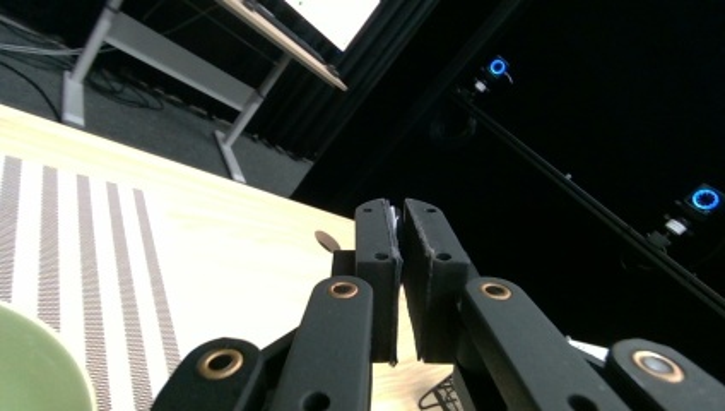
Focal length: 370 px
Identify whichever of the green bowl at pixel (x=35, y=369) and pixel (x=520, y=101) lies farther from the camera. Tell me briefly.
Pixel (x=520, y=101), by depth.

Which one is deeper in the image, pixel (x=9, y=173) or pixel (x=100, y=91)? Tell me briefly.
Pixel (x=100, y=91) is more distant.

Of pixel (x=443, y=24) and pixel (x=565, y=389), which lies nearer to the camera? Tell me briefly.
Pixel (x=565, y=389) is closer.

Based on this photo, what's the distance between the green bowl at pixel (x=35, y=369) and pixel (x=577, y=53), in feet? Tell me briefly.
Estimated: 5.6 ft.

What's the camera depth reading for pixel (x=577, y=53), in feet? Tell me briefly.
It's about 4.6 ft away.

From where this photo was taken, how far away is pixel (x=433, y=160), in feet? Tell me briefly.
About 5.7 ft from the camera.

What's the length of the vector from pixel (x=565, y=389) to pixel (x=9, y=173), in feet? Tell me briefly.
approx 1.2 ft

